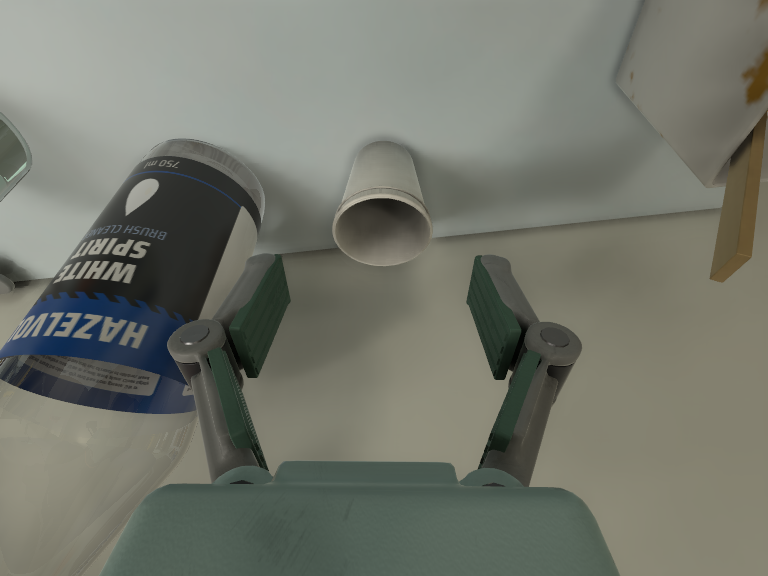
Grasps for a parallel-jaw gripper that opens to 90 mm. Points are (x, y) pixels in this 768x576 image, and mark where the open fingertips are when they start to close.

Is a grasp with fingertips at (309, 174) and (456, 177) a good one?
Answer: Yes

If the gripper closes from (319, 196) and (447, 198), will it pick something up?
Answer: Yes

